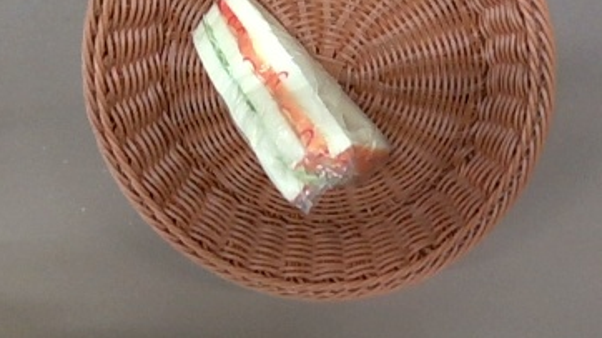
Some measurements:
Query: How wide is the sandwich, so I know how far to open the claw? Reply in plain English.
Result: The sandwich measures 5.9 centimeters across.
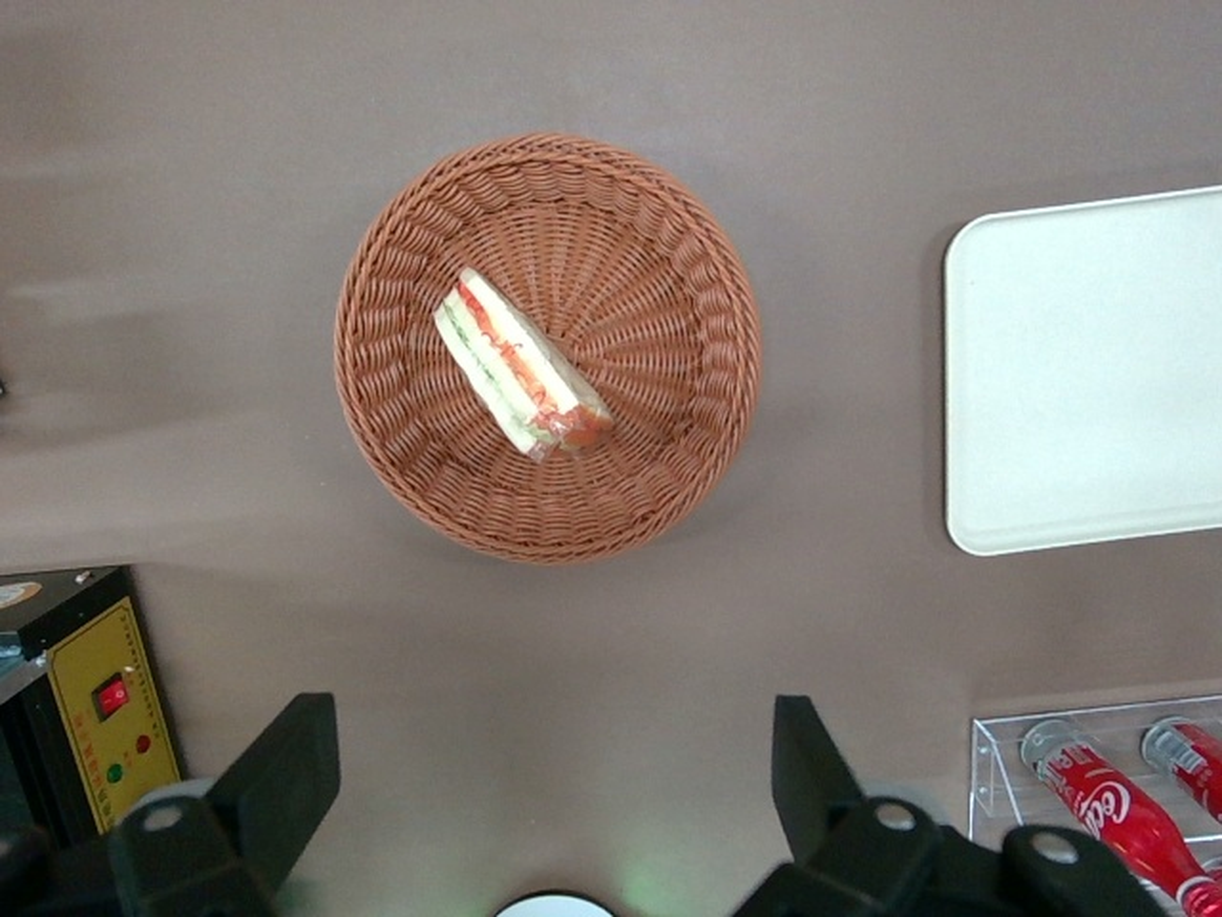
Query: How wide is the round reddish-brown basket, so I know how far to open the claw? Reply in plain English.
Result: The round reddish-brown basket measures 28.8 centimeters across.
